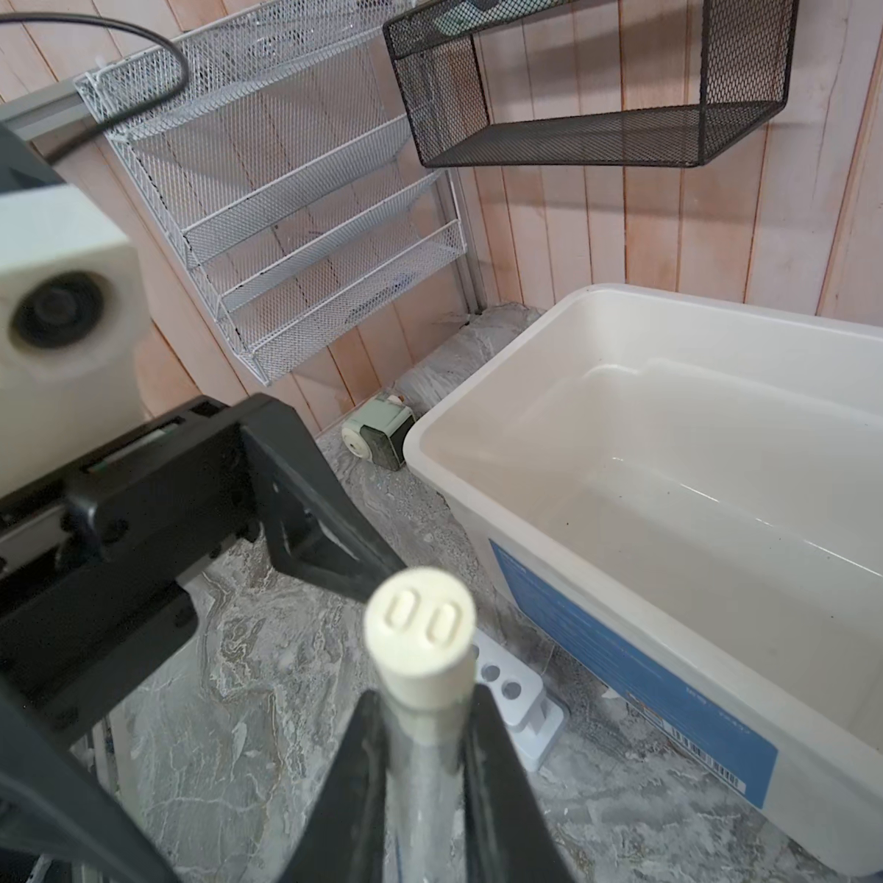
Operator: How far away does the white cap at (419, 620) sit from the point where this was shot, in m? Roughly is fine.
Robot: 0.06 metres, roughly.
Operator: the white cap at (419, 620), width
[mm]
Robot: Close to 14 millimetres.
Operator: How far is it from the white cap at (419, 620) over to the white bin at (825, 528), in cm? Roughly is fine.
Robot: It's about 43 centimetres.
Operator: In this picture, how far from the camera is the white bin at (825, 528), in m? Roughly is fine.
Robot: About 0.36 metres.
